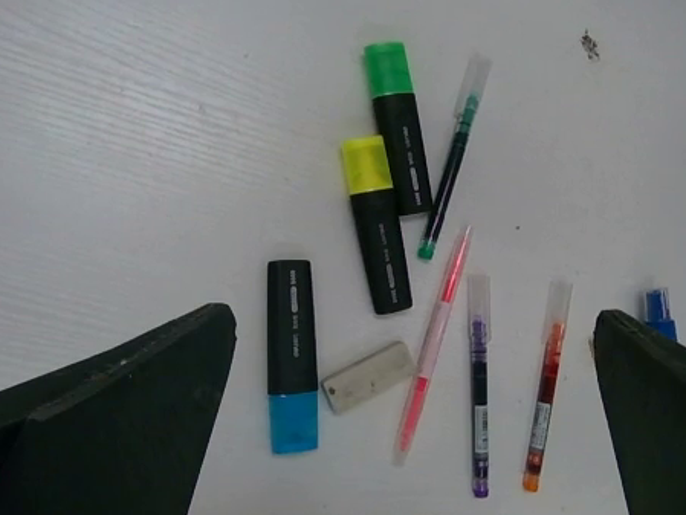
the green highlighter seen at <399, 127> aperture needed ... 2.5 cm.
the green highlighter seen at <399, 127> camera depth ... 35.8 cm.
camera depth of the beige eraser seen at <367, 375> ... 34.4 cm.
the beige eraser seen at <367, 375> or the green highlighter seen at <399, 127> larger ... The green highlighter.
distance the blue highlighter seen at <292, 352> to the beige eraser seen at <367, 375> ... 4.7 cm.
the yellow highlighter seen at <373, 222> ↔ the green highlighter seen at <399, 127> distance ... 6.0 cm.
